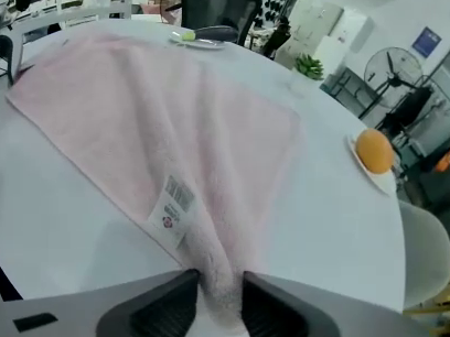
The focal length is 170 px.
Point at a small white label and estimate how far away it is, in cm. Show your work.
Position in the image: (171, 216)
Edges: (160, 242), (185, 185)
Apparent span = sqrt((185 - 160)^2 + (242 - 185)^2) = 62 px
Physical span ≈ 4.9 cm
Distance from the camera = focal length * physical span / apparent span = 170 * 4.9 / 62 = 13.4 cm
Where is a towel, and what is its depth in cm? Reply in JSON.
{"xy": [181, 145], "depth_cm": 15.4}
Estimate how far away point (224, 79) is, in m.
0.258
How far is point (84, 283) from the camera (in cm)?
8.9
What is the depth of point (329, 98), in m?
0.386
